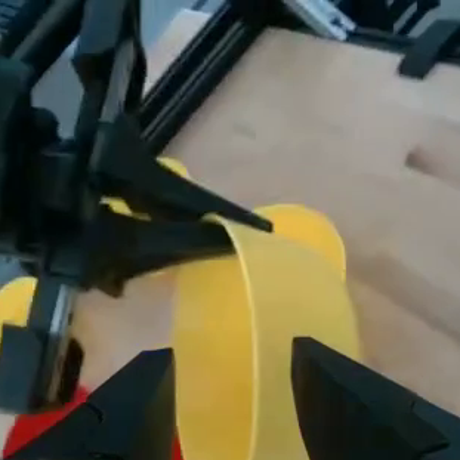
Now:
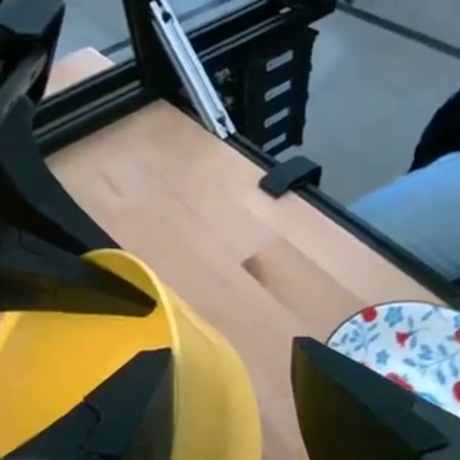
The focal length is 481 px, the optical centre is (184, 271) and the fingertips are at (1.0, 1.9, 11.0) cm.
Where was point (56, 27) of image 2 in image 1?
[134, 18]
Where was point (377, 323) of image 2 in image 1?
out of view
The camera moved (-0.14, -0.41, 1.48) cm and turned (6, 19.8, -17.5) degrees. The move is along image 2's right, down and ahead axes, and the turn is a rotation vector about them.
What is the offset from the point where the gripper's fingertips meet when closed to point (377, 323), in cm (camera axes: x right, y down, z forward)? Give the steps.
In image 1: out of view, so can't triangulate
Depth ≈ 29.7 cm
Right of the camera = (x - centre x) * depth / focal length = (377 - 184) * 29.7 / 481 = 11.9 cm
Down from the camera = (y - centre y) * depth / focal length = (323 - 271) * 29.7 / 481 = 3.2 cm
Offset = (right, down, depth) - fingertips = (11.9, 3.2, 29.7) - (1.0, 1.9, 11.0) = (10.9, 1.3, 18.7) cm
Between the fingers? no
